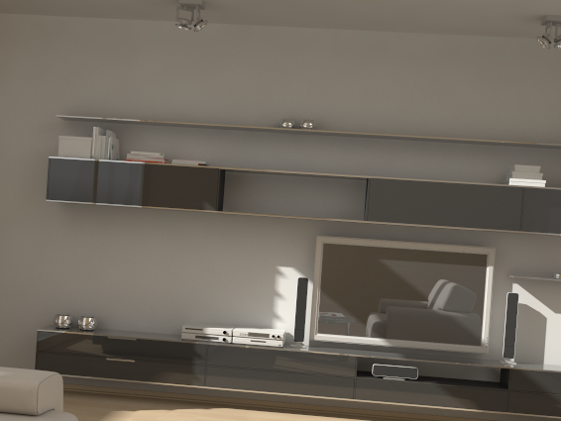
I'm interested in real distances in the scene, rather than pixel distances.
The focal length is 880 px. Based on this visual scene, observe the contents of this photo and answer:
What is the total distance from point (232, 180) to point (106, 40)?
1370 mm

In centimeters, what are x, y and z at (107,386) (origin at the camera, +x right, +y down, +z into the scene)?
(-125, 128, 627)

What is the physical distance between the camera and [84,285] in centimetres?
630

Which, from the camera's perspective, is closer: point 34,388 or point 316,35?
point 34,388

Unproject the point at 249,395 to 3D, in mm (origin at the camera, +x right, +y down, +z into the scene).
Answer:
(-223, 1321, 6216)

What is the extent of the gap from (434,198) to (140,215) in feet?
6.81

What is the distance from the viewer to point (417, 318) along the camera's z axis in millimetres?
6081

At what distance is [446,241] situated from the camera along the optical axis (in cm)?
618

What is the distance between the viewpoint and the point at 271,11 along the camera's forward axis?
587 centimetres

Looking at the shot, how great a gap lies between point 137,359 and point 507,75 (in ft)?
10.6

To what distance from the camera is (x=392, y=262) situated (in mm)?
6104

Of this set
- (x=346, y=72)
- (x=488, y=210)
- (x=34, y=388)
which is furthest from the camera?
(x=346, y=72)

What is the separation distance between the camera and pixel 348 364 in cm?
589

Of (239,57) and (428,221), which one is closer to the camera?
(428,221)

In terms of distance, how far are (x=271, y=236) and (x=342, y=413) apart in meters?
1.34

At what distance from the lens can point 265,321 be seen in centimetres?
623

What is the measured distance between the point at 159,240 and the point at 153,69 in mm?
1225

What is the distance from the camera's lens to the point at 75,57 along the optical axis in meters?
6.35

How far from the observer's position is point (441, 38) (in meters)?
6.22

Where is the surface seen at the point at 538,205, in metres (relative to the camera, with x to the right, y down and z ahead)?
(1.70, -0.03, 5.86)

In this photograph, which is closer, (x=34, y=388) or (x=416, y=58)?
(x=34, y=388)

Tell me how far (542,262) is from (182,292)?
252cm

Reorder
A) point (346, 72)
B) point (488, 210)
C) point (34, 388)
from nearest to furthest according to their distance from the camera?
point (34, 388)
point (488, 210)
point (346, 72)
